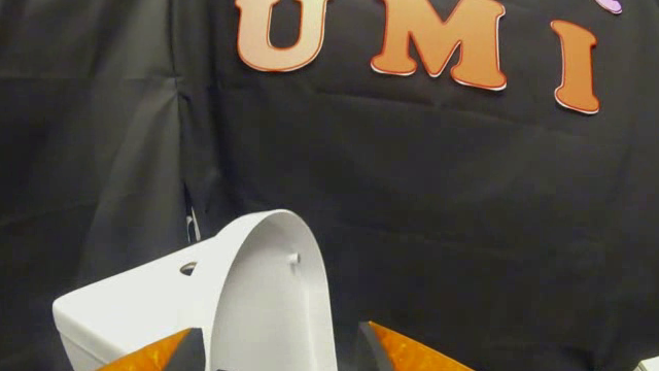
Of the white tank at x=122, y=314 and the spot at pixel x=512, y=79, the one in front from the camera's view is the white tank at x=122, y=314.
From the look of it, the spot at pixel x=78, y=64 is 757 mm from the camera.
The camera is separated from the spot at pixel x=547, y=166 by 908 mm.
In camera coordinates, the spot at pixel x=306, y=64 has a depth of 1064 mm.
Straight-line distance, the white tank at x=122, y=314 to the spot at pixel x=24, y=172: 754 mm.
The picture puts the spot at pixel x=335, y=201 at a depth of 1104 mm.
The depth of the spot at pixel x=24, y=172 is 633 mm.
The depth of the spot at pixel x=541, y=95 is 884 mm.
